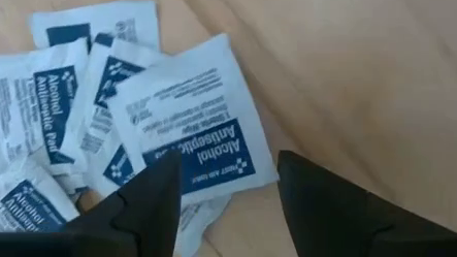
Prompt: Suppose a robot must pull the white alcohol packet at pixel [123, 18], not push it, so it ends up further off-centre in the image. Which side of the white alcohol packet at pixel [123, 18] should the gripper hold, left or right?
Response: Left.

Prompt: Would turning the camera right reduce the error in centring the white alcohol packet at pixel [123, 18]?
Response: No.

